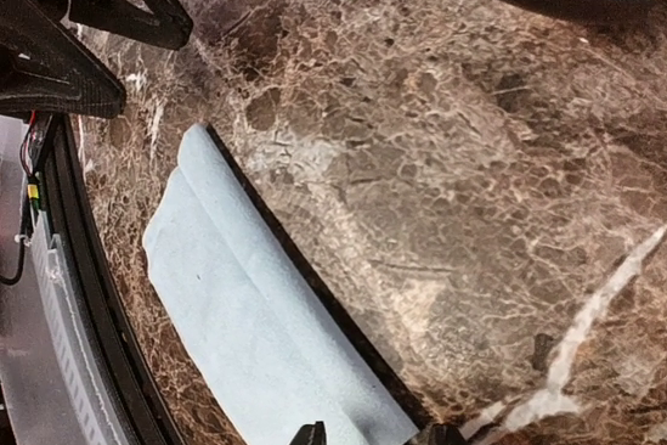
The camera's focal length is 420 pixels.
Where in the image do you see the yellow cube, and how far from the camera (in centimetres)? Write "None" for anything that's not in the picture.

None

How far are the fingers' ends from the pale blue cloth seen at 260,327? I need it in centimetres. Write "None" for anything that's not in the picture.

5.5 centimeters

